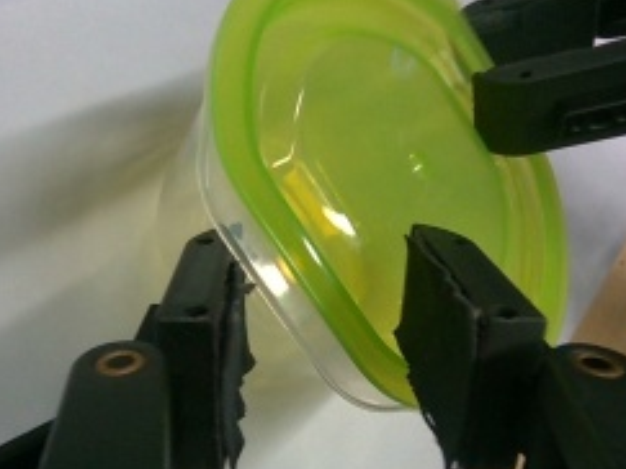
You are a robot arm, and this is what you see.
Question: Need depth of the point at (x=243, y=217) from the camera. I need it in inches. Number only.
Answer: 3.6

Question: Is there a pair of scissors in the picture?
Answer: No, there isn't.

Question: How far off is the point at (x=477, y=315) from whoever took this picture in inches? Number only.
Answer: 3.0

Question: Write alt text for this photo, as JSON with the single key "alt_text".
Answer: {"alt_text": "A clear plastic container with a green lid, tilted between black gripper fingers over a pale surface"}

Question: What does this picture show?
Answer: It shows a clear plastic container with a bright green lid, tilted near the black fingers of a gripper above a pale surface.

Question: Need the closer of the point at (x=289, y=9) and the bowl at (x=372, y=150) to the camera.
Answer: point at (x=289, y=9)

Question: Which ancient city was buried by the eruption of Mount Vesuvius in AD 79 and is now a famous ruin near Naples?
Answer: Pompeii

